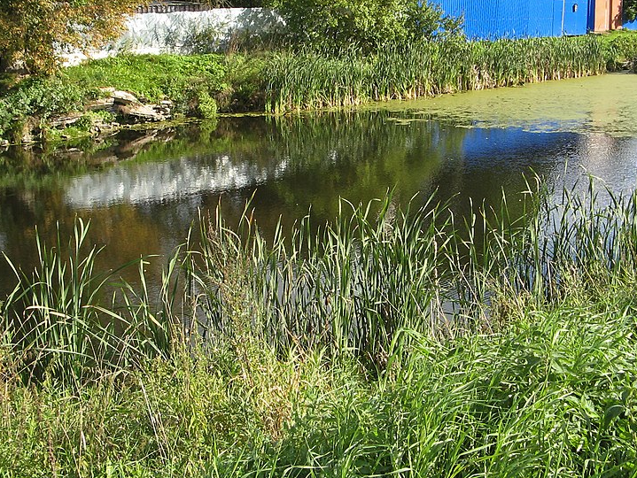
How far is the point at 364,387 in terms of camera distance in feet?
16.2

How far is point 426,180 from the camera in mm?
12577

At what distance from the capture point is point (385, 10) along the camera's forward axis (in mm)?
22217

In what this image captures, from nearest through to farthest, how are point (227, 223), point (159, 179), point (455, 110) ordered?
1. point (227, 223)
2. point (159, 179)
3. point (455, 110)

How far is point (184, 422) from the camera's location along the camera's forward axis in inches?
169

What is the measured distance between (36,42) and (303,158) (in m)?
6.74

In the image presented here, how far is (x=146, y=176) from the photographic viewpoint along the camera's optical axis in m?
13.7

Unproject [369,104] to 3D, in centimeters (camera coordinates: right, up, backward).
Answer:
(134, 355, -2140)

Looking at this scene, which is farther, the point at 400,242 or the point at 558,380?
the point at 400,242

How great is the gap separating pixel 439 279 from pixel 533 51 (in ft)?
64.5

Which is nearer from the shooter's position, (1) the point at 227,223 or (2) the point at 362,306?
(2) the point at 362,306

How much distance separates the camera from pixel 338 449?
3.49 meters

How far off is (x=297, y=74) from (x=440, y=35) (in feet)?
17.8

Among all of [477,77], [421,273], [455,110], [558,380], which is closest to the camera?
[558,380]

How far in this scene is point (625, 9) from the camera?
35.4 meters

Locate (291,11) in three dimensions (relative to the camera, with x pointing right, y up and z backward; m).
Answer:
(-0.76, 6.37, -22.54)

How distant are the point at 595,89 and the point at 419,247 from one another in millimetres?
17940

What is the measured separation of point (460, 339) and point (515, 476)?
1.81 metres

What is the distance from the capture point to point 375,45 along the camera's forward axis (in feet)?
73.9

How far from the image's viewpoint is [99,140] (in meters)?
17.7

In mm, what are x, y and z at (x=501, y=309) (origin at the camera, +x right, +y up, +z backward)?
(1283, -492, -5873)

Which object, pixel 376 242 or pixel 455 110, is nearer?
pixel 376 242

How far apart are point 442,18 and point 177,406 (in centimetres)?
2133
